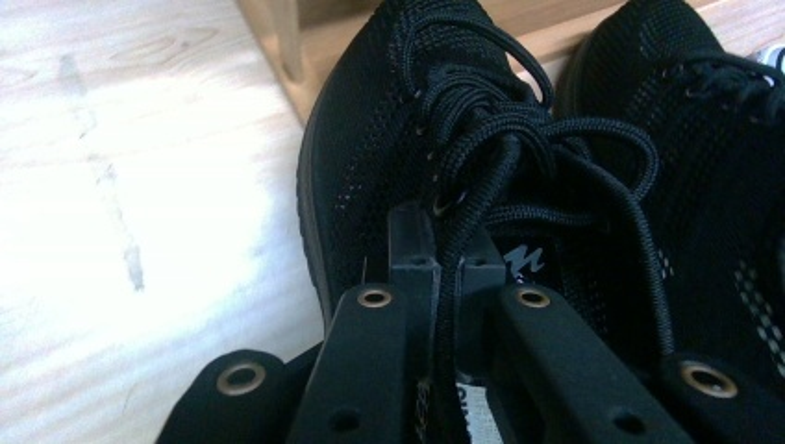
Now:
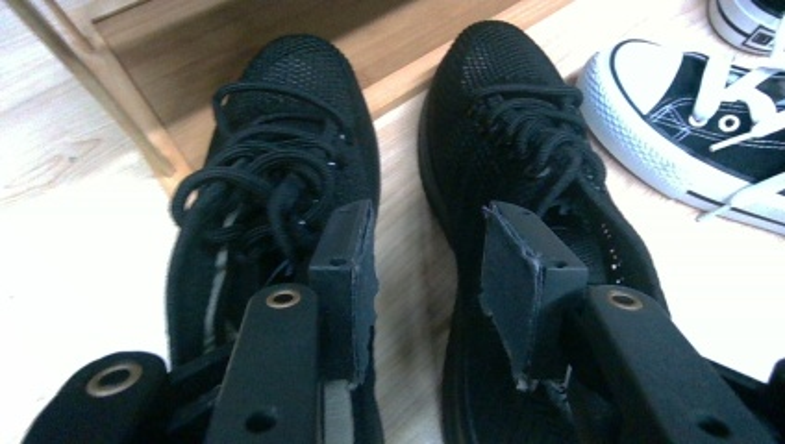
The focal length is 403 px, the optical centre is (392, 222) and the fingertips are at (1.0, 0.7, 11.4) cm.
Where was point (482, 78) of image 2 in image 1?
[668, 46]
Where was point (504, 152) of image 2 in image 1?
[731, 116]
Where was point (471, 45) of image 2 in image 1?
[647, 12]
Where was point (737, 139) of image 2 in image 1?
out of view
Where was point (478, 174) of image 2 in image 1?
[684, 138]
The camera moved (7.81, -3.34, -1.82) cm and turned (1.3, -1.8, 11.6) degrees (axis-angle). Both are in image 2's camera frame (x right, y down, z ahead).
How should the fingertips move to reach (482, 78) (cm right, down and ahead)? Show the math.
Match in image 1: (668, 46)
Lens distortion: small
Corrected for the turn = (668, 46) rotated by (-1.3, 1.8, -11.6) degrees = (643, 0)
Shift in x = 643 - 482 = 161 px
Pixels from centre = 643 - 392 = 251 px
Depth = (focal length * move right - pixels from centre * move ahead) / shift = (403 * 7.81 - 251 * (-1.82)) / 161 = (3147.43 - (-456.82)) / 161 = 3604.25 / 161 = 22.4 cm
Right of the camera = (x - centre x) * depth / focal length = (482 - 392) * 22.4 / 403 = 5.0 cm
Down from the camera = (y - centre y) * depth / focal length = (78 - 222) * 22.4 / 403 = -8.0 cm
From the fingertips = (right, down, depth) - fingertips = (5.0, -8.0, 22.4) - (1.0, 0.7, 11.4) = (4.0, -8.7, 11.0) cm
Between the fingers? no
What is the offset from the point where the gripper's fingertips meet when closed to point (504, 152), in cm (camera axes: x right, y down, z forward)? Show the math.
Match in image 1: (731, 116)
Lens distortion: small
Corrected for the turn = (731, 116) rotated by (-1.3, 1.8, -11.6) degrees = (722, 55)
Shift in x = 722 - 504 = 218 px
Pixels from centre = 722 - 392 = 330 px
Depth = (focal length * move right - pixels from centre * move ahead) / shift = (403 * 7.81 - 330 * (-1.82)) / 218 = (3147.43 - (-600.6)) / 218 = 3748.03 / 218 = 17.2 cm
Right of the camera = (x - centre x) * depth / focal length = (504 - 392) * 17.2 / 403 = 4.8 cm
Down from the camera = (y - centre y) * depth / focal length = (152 - 222) * 17.2 / 403 = -3.0 cm
From the fingertips = (right, down, depth) - fingertips = (4.8, -3.0, 17.2) - (1.0, 0.7, 11.4) = (3.8, -3.7, 5.8) cm
Between the fingers? no
